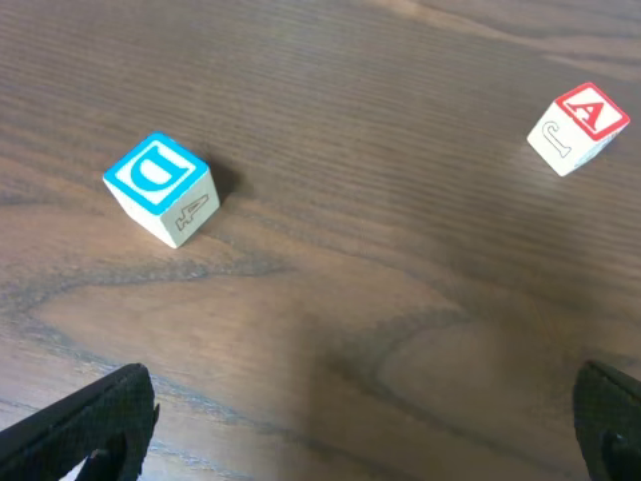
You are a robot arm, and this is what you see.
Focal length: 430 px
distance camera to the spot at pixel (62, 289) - 18.3 cm
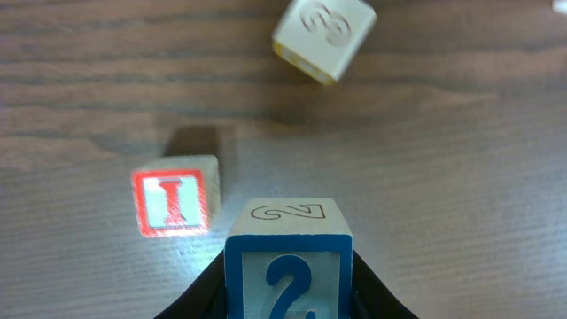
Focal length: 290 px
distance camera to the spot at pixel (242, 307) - 7.2 cm
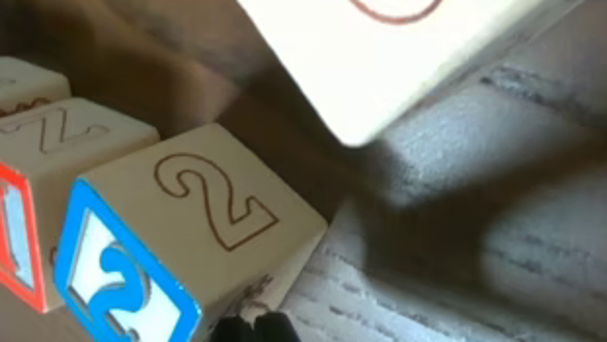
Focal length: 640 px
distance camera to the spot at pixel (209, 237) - 9.1 cm
